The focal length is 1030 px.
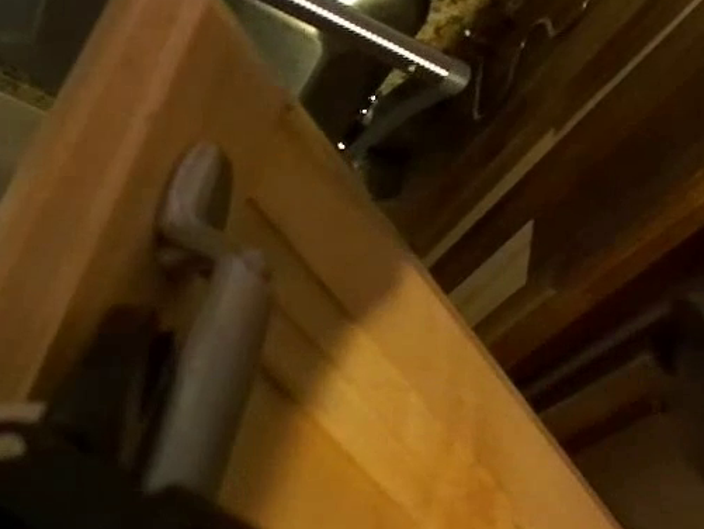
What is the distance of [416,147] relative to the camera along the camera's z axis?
0.90 metres

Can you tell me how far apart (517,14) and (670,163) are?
0.33 metres

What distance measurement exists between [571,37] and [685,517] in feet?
0.98

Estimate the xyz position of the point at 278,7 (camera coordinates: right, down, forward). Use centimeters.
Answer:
(-4.3, -14.9, 59.5)

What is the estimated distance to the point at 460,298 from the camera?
658mm

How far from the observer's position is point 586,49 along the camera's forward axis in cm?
64.6

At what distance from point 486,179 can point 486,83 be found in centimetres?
11.7

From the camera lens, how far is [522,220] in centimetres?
62.5

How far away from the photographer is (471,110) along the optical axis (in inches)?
31.68

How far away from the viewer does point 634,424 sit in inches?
25.84

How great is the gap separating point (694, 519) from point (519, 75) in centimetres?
31.3

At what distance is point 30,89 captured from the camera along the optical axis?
2.756 feet

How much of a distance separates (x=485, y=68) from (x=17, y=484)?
741 mm

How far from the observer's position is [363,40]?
601 millimetres

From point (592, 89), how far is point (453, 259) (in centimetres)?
14.9

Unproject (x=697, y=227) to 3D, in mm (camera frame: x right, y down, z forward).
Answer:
(157, -17, 500)

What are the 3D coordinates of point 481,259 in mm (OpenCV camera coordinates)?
(79, -3, 659)

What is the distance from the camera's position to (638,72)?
568 mm
